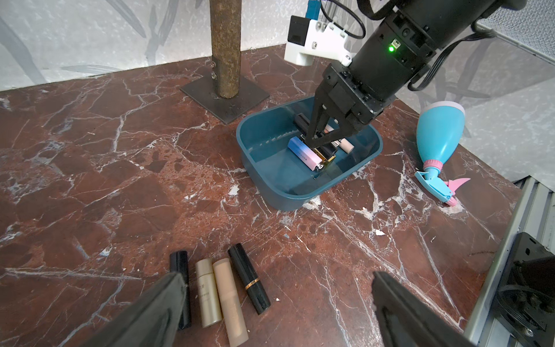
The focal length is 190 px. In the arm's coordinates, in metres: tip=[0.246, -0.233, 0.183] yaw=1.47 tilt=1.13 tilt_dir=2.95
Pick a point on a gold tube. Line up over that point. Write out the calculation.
Gold tube: at (207, 291)
Where the gripper would land: (249, 311)
Error right in the image ≈ -0.050 m
Error up in the image ≈ 0.016 m
Image right, in the arm's axes = (cos(yaw), sin(yaw)) = (cos(1.47), sin(1.47)) = (0.101, 0.995)
Image up, in the arm's axes = (-sin(yaw), cos(yaw)) = (-0.995, 0.101)
Move = error right × image right + error up × image up = -0.050 × (0.101, 0.995) + 0.016 × (-0.995, 0.101) = (-0.021, -0.048) m
Goal = tip + move = (0.246, -0.233) + (-0.021, -0.048) = (0.225, -0.281) m
Length of the move = √((-0.021)² + (-0.048)²) = 0.052 m
Lined up already (within 0.02 m)? 0.052 ≥ 0.02, so no
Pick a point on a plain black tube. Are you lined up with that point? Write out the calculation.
Plain black tube: at (180, 264)
Where the gripper would land: (249, 311)
Error right in the image ≈ -0.087 m
Error up in the image ≈ 0.042 m
Image right, in the arm's axes = (cos(yaw), sin(yaw)) = (cos(1.47), sin(1.47)) = (0.101, 0.995)
Image up, in the arm's axes = (-sin(yaw), cos(yaw)) = (-0.995, 0.101)
Move = error right × image right + error up × image up = -0.087 × (0.101, 0.995) + 0.042 × (-0.995, 0.101) = (-0.051, -0.082) m
Goal = tip + move = (0.246, -0.233) + (-0.051, -0.082) = (0.195, -0.315) m
Length of the move = √((-0.051)² + (-0.082)²) = 0.097 m
Lined up (within 0.02 m)? 0.097 ≥ 0.02, so no
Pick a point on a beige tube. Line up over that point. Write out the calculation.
Beige tube: at (230, 300)
Where the gripper would land: (249, 311)
Error right in the image ≈ -0.024 m
Error up in the image ≈ 0.010 m
Image right, in the arm's axes = (cos(yaw), sin(yaw)) = (cos(1.47), sin(1.47)) = (0.101, 0.995)
Image up, in the arm's axes = (-sin(yaw), cos(yaw)) = (-0.995, 0.101)
Move = error right × image right + error up × image up = -0.024 × (0.101, 0.995) + 0.010 × (-0.995, 0.101) = (-0.012, -0.023) m
Goal = tip + move = (0.246, -0.233) + (-0.012, -0.023) = (0.234, -0.256) m
Length of the move = √((-0.012)² + (-0.023)²) = 0.026 m
Lined up already (within 0.02 m)? 0.026 ≥ 0.02, so no
